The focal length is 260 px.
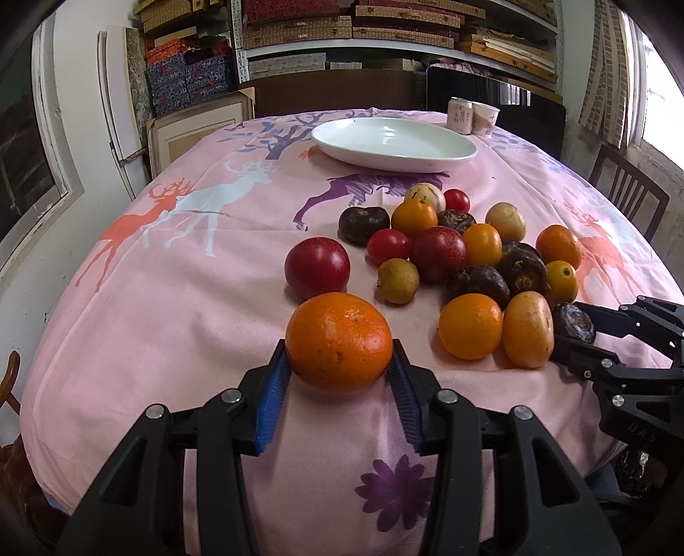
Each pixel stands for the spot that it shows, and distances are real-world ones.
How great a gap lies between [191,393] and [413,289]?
14.3 cm

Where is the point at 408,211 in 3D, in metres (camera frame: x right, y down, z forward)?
(0.053, -0.053, 0.190)

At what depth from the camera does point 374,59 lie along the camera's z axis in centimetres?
101.3

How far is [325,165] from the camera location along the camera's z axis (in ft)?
1.105

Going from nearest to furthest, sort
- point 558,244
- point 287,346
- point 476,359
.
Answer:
point 287,346, point 476,359, point 558,244

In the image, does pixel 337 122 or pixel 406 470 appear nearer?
pixel 406 470

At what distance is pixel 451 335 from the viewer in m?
0.127

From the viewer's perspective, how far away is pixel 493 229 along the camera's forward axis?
0.168 metres

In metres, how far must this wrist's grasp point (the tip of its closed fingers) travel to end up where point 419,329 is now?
0.053

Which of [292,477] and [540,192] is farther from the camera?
[540,192]

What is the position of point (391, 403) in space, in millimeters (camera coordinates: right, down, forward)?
(25, 57, 111)

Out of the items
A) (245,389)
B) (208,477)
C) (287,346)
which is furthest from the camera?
(287,346)

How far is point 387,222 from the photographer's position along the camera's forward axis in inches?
7.94

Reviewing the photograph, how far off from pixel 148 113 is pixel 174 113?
0.858 ft

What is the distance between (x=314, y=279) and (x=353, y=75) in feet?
4.312

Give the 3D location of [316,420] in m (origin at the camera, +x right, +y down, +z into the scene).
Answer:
(-0.010, 0.063, 0.107)

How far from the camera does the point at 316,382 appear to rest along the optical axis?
9.5 cm

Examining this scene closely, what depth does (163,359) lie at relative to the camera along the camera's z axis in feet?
0.433

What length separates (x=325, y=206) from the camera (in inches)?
10.16

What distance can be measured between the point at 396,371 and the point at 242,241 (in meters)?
0.176

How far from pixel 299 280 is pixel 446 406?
108mm

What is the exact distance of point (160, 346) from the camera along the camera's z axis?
138 millimetres

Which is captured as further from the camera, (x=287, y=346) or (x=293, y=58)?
(x=293, y=58)

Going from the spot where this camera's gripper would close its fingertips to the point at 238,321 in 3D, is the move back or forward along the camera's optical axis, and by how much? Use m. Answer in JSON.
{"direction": "forward", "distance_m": 0.024}

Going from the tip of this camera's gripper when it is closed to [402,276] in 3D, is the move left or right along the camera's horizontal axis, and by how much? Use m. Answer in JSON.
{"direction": "right", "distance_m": 0.039}

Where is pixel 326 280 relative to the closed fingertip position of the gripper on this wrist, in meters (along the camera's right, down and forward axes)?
(-0.006, -0.036, 0.021)

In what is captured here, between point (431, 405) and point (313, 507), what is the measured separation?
2.49 inches
